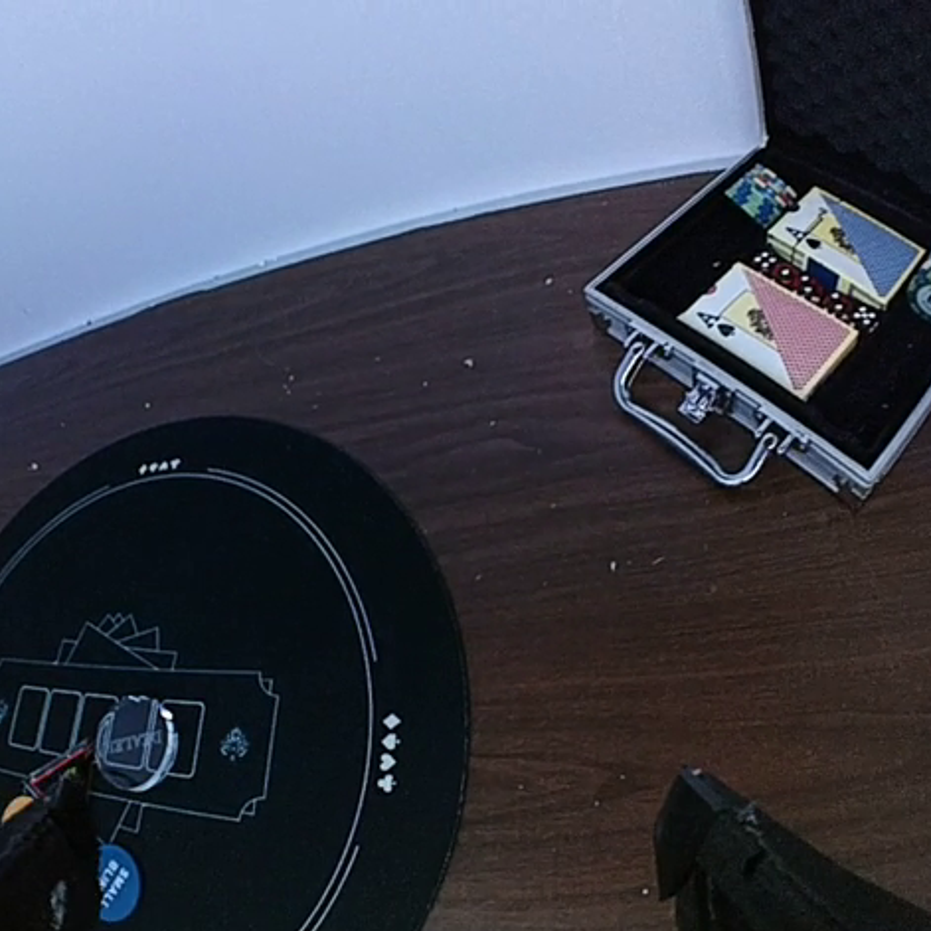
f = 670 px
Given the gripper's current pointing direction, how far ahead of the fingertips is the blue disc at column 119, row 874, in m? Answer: 0.141 m forward.
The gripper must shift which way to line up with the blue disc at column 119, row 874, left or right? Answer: Left.
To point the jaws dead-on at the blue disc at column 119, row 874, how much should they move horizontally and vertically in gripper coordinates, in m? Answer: 0.152 m left and 0.263 m down.
